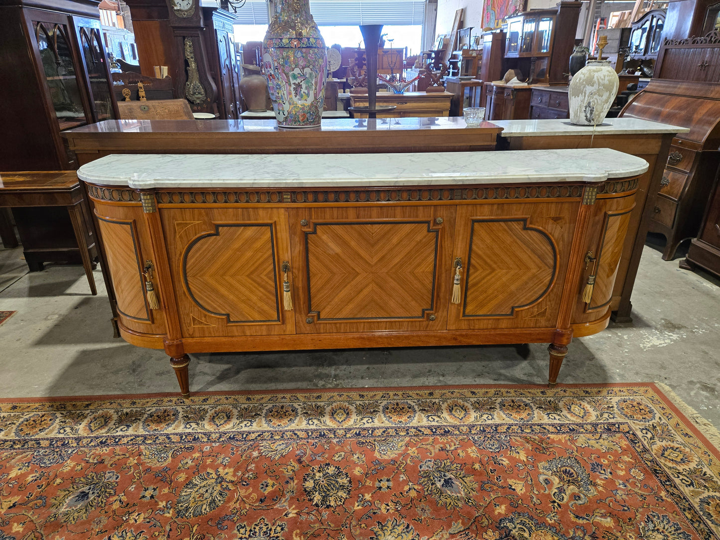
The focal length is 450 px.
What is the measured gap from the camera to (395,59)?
616 centimetres

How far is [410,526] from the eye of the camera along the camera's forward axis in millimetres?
1449

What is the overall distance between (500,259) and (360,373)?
2.87ft

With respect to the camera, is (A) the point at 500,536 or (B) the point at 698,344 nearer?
(A) the point at 500,536

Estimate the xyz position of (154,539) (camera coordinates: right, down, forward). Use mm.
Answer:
(-637, 836, 1406)

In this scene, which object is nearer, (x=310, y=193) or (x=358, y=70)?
(x=310, y=193)

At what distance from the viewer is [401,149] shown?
2113 mm

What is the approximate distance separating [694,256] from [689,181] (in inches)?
21.2

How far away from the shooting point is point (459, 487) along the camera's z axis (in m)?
1.58

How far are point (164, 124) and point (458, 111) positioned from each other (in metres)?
5.05

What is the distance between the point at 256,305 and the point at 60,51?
102 inches

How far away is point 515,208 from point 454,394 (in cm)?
87

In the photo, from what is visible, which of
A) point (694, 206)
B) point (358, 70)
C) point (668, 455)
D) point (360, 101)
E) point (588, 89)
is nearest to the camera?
point (668, 455)

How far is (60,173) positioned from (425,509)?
292cm

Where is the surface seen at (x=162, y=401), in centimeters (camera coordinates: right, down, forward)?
(-88, 59, 202)

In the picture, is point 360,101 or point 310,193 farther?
point 360,101

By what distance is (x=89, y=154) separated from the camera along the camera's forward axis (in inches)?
82.9

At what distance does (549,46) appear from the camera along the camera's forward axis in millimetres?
5574

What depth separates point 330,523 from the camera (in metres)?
1.46

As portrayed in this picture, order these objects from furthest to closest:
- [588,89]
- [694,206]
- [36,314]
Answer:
1. [694,206]
2. [36,314]
3. [588,89]

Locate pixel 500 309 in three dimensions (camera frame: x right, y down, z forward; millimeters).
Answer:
(585, 163, 1885)

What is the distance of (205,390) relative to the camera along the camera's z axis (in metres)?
2.09

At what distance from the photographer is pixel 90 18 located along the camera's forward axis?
11.0ft
